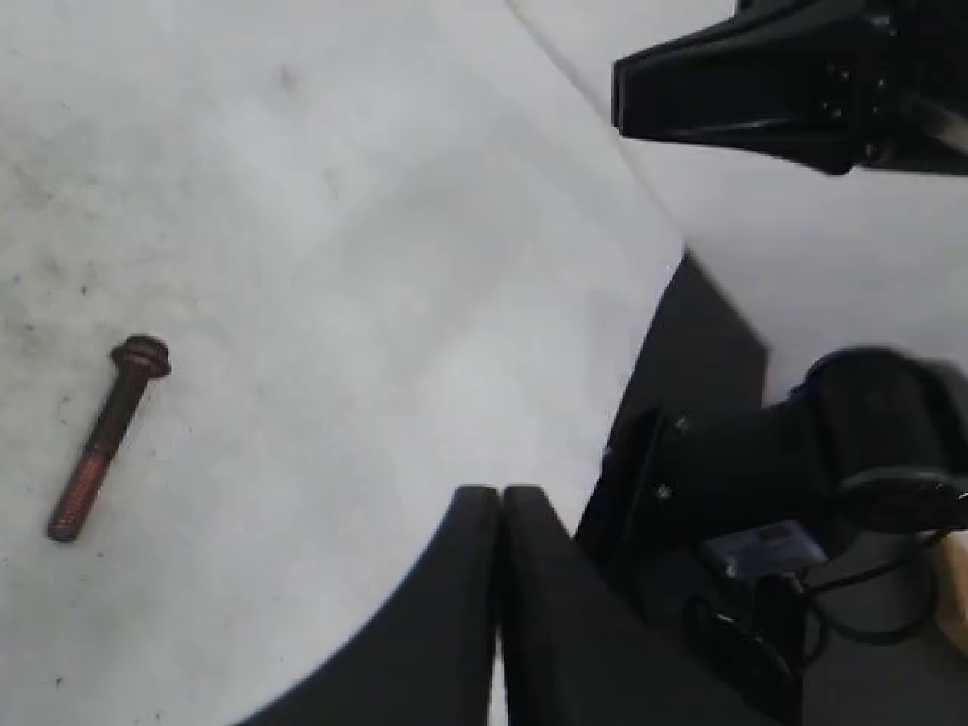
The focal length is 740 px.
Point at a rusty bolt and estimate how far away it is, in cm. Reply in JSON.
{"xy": [106, 440], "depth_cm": 25.3}
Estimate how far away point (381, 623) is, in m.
0.077
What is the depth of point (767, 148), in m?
0.249
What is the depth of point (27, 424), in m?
0.245
